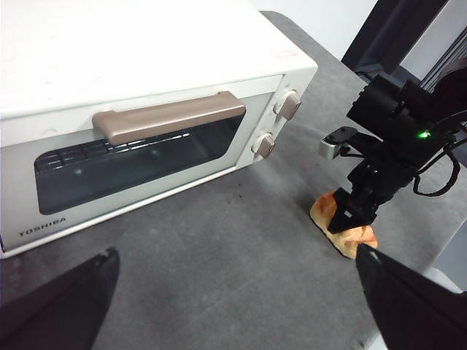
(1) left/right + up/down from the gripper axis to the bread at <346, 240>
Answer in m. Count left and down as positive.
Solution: [-0.15, 0.19]
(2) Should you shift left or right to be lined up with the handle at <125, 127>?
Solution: left
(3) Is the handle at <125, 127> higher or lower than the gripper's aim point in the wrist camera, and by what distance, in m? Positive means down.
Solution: -0.02
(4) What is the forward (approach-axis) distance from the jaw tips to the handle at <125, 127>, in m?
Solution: 0.13
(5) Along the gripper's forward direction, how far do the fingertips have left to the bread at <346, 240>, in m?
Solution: 0.31
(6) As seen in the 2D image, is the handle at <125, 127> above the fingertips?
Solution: yes
